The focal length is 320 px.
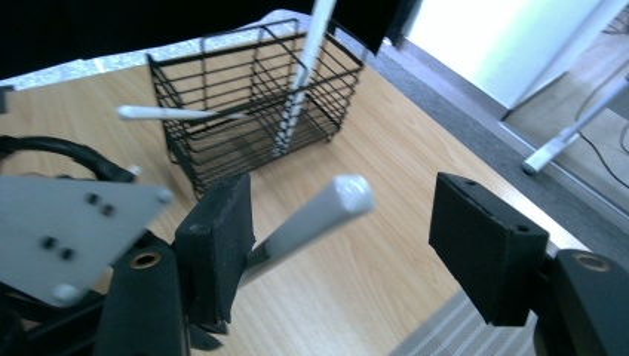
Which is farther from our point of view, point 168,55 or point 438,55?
point 438,55

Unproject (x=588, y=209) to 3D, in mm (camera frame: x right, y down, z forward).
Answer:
(1170, 139, 1363)

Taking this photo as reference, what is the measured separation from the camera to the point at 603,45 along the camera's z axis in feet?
5.97

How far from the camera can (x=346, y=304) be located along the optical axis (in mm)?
314

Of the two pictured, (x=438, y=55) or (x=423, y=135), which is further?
(x=438, y=55)

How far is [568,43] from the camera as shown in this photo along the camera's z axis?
1331 mm

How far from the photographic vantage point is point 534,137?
1584 millimetres

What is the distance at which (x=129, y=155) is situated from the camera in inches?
14.79

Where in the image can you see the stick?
(319,212)

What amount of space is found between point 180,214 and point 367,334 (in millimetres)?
224

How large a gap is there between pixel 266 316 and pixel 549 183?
157.7cm

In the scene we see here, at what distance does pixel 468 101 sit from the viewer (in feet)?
5.50

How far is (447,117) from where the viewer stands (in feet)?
5.20

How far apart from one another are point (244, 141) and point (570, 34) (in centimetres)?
151.8

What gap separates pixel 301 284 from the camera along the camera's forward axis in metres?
0.32

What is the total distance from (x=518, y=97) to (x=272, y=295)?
1.68 m

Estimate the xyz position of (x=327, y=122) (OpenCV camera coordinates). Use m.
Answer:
(0.019, -0.080, 0.468)

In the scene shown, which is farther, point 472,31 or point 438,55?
point 438,55
